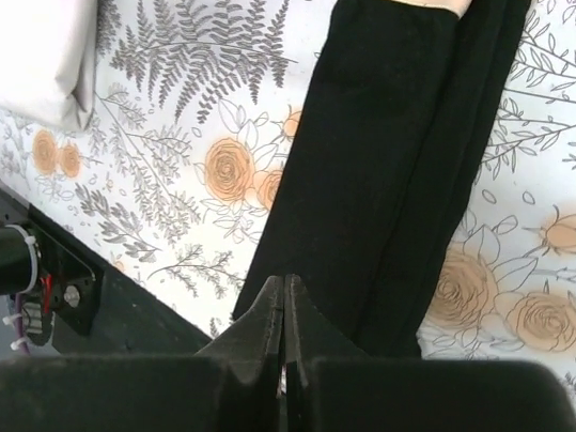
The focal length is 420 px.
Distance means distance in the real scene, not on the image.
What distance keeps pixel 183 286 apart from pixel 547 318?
0.22 m

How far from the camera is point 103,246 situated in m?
0.34

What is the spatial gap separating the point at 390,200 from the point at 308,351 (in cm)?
13.0

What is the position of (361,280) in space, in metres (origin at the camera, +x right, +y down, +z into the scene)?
(0.037, 0.032, 0.207)

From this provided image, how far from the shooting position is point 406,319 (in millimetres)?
197

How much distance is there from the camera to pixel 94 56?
326 mm

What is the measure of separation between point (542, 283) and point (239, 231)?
166 millimetres

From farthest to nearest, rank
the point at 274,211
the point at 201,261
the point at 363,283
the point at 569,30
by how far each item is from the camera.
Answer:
the point at 201,261 > the point at 274,211 > the point at 363,283 > the point at 569,30

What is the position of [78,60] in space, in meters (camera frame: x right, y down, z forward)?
(-0.155, -0.115, 0.314)

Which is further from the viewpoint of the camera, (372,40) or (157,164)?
(157,164)

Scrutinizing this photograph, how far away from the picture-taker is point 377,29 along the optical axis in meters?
0.18

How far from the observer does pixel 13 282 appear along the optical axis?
36.7cm

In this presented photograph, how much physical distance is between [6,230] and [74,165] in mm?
94

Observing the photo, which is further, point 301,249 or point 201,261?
point 201,261

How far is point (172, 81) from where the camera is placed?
284 millimetres

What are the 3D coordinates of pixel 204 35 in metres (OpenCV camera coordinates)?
(-0.052, -0.112, 0.265)

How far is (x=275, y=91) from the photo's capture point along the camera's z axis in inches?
9.51

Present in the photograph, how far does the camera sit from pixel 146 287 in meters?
0.32

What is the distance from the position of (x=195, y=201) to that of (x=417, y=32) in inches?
6.78

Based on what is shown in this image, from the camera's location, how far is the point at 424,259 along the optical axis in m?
0.19

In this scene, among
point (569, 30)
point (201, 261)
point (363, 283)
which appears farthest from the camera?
point (201, 261)

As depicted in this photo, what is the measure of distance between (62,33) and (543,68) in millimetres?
308
